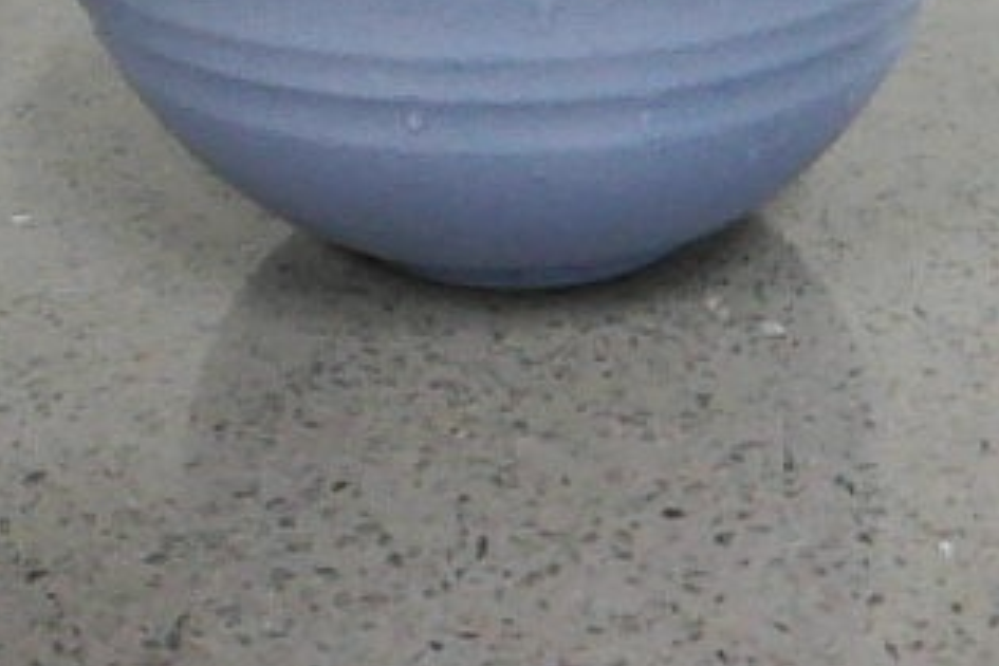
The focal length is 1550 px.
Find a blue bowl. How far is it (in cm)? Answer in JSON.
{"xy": [499, 30], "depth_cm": 19.5}
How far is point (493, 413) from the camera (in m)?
0.231
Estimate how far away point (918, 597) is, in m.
0.198
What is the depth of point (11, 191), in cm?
29.0
